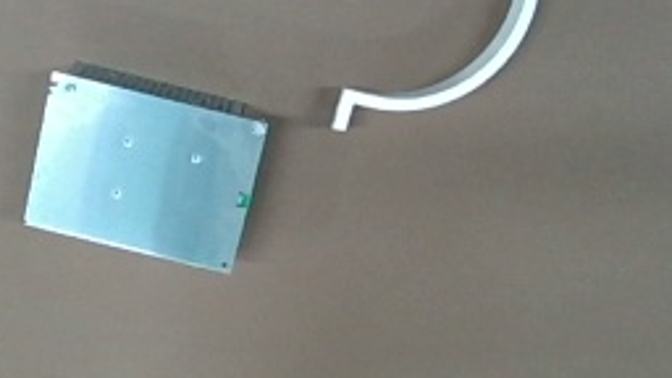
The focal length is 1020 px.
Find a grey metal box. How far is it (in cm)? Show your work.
Location: (145, 164)
Endpoints: (41, 141), (253, 191)
Size in pixels = √((253 − 41)² + (191 − 141)²) = 218 px
Physical size ≈ 12.9 cm
Distance = focal length × physical size / size in pixels = 1020 × 12.9 / 218 = 60.4 cm
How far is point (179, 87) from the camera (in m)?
0.63
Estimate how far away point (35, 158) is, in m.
0.65
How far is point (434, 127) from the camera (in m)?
0.63
